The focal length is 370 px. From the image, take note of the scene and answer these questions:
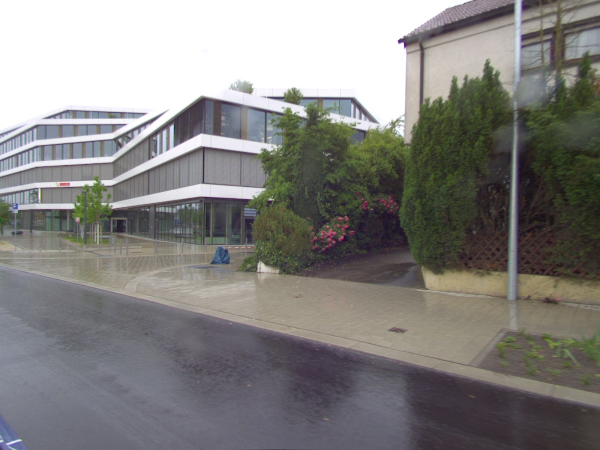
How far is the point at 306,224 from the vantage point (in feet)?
39.1

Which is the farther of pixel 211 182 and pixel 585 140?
pixel 211 182

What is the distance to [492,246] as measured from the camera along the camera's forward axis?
771cm

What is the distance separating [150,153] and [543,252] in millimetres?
46159

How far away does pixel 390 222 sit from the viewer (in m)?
16.5

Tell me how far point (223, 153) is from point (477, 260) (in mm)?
28396

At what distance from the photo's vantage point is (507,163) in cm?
754

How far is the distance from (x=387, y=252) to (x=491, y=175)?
7.86m

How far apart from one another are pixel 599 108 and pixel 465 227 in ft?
8.97

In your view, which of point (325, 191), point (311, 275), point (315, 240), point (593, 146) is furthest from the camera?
point (325, 191)

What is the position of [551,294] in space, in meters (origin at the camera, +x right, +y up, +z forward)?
(4.54, -1.23, 7.04)

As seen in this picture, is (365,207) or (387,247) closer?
(365,207)

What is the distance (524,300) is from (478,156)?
2770 mm

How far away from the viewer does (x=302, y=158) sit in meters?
13.0

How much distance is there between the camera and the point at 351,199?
13.7 m

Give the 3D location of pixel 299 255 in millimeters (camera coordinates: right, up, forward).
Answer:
(-25, -894, 11190)

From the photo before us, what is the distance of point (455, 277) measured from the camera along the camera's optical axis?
8070mm

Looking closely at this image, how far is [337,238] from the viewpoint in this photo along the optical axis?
12.6m

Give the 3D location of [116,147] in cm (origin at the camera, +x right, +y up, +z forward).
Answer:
(-3368, 1372, 6681)

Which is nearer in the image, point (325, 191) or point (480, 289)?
point (480, 289)

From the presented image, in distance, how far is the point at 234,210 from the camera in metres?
53.5

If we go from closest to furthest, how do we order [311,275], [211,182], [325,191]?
[311,275] → [325,191] → [211,182]

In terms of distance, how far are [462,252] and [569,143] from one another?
262cm
